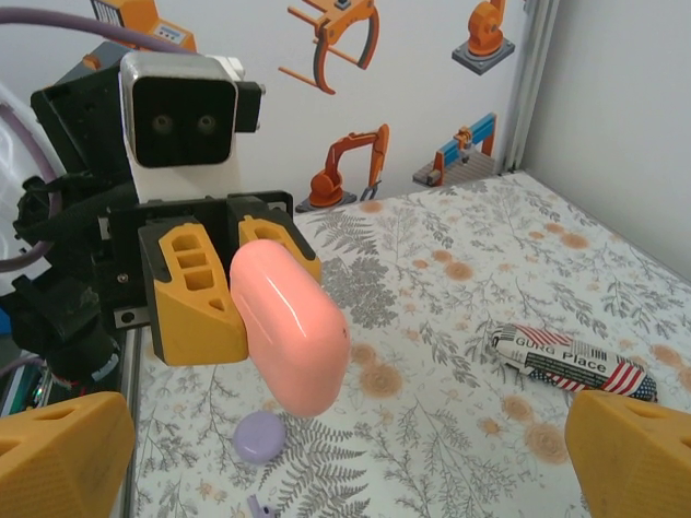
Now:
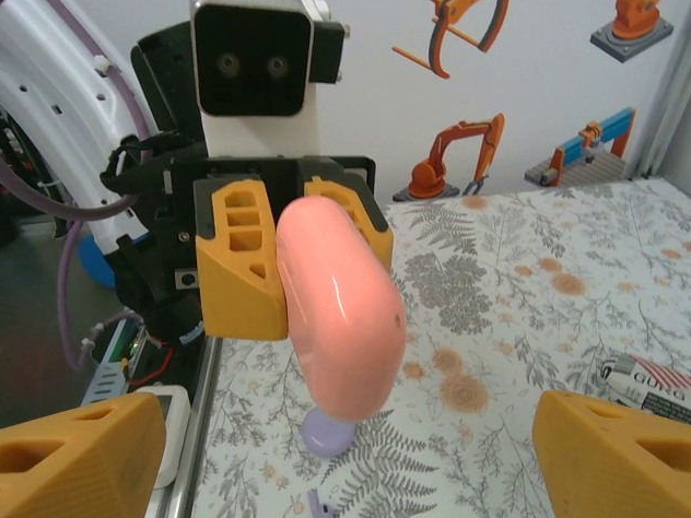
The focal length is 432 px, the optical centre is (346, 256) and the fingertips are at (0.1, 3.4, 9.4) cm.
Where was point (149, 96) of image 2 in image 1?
[54, 139]
